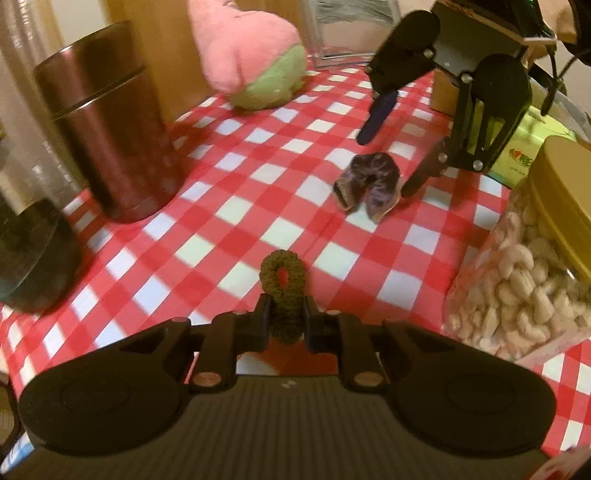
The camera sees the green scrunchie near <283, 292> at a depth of 15.1 cm.
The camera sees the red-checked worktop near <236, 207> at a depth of 26.0 cm.
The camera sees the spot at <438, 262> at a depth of 20.1 cm.
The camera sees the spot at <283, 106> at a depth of 37.3 cm.
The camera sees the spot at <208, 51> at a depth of 27.6 cm.
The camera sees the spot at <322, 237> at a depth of 22.9 cm.
